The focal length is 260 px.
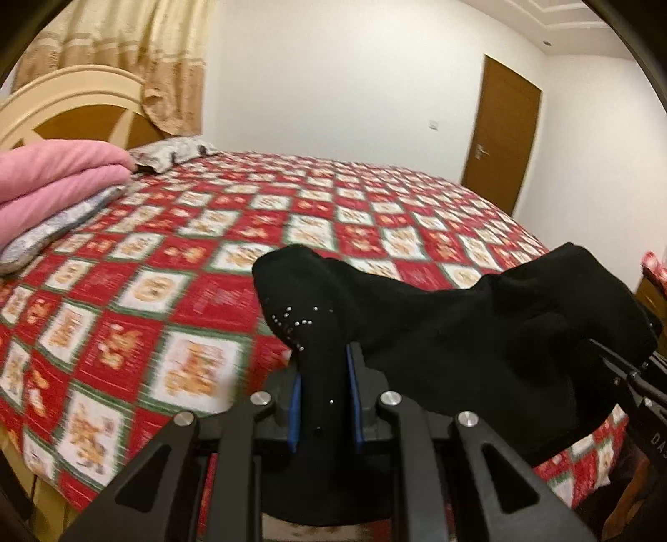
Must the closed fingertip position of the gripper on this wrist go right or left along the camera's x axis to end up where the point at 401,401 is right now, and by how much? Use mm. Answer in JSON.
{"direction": "right", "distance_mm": 25}

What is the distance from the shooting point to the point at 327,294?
0.129 m

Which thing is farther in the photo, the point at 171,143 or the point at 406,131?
the point at 406,131

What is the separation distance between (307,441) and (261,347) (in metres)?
0.158

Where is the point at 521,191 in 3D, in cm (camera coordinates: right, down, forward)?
(233.9, -110.1, 224.6)

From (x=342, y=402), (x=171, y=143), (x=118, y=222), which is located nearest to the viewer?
(x=342, y=402)

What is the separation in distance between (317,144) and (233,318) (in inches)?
85.88

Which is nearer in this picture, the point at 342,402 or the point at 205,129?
the point at 342,402

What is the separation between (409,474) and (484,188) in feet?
9.882

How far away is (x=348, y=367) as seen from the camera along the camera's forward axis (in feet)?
0.329

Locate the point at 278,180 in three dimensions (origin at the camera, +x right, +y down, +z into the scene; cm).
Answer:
(-14.8, -32.1, 74.0)

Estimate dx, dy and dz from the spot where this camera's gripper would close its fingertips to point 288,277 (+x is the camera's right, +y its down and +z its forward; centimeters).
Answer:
(-2.1, -3.8, 0.9)

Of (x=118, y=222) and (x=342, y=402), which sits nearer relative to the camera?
(x=342, y=402)

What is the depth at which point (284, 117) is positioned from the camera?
1.860 metres

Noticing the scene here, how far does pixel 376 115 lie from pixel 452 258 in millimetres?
2077

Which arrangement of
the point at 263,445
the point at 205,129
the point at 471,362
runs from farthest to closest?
1. the point at 205,129
2. the point at 471,362
3. the point at 263,445

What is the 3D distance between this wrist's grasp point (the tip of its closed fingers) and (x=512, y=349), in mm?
123

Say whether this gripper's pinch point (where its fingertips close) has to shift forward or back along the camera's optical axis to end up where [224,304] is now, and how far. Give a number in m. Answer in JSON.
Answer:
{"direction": "forward", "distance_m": 0.135}

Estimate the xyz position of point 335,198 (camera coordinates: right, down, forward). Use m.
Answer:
(0.026, -0.231, 0.663)

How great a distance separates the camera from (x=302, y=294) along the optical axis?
5.07 inches

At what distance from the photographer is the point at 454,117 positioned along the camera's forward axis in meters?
1.899

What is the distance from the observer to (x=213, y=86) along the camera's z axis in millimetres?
1511

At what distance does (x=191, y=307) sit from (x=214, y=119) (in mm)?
2261

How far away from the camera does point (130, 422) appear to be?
0.143m

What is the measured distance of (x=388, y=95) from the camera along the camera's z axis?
180.2cm

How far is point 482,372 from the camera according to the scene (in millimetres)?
123

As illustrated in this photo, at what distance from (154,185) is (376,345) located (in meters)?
0.811
